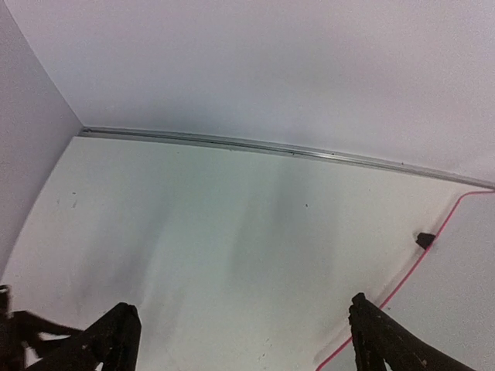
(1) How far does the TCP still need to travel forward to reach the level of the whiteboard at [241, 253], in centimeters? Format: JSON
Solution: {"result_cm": 27}
